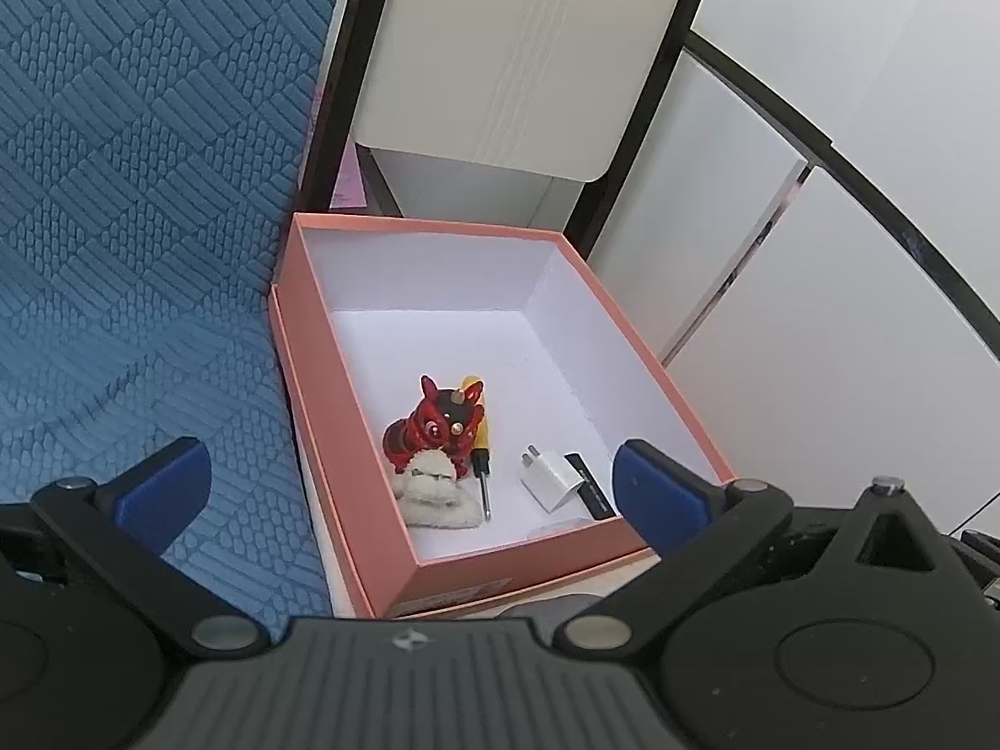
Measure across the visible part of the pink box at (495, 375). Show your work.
Real size ≈ 31.0 cm
Edge pixels: (301, 441), (633, 329)
Size in the image = sqrt((633 - 301)^2 + (441 - 329)^2) = 350 px
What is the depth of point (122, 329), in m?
0.569
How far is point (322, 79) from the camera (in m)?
0.555
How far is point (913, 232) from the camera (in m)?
0.365
